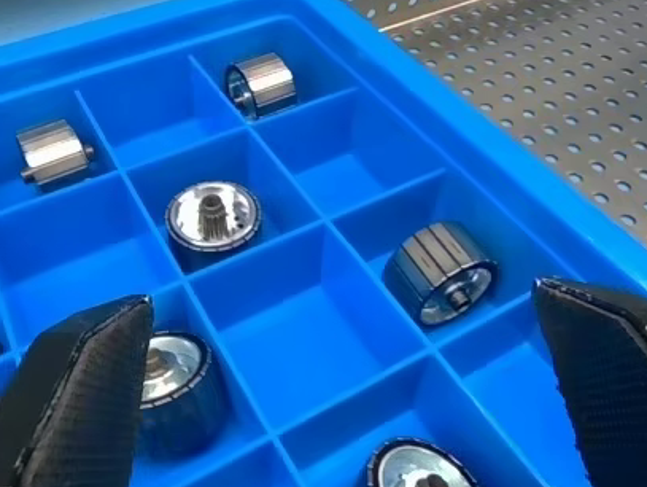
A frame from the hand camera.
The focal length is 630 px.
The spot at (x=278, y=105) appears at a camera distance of 26.9 centimeters.
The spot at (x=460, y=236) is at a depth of 21.1 centimeters.
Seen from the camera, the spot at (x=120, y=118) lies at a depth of 26.1 centimeters.
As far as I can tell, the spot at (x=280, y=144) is 25.0 centimeters from the camera.
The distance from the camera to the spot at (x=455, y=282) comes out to 20.5 centimeters.
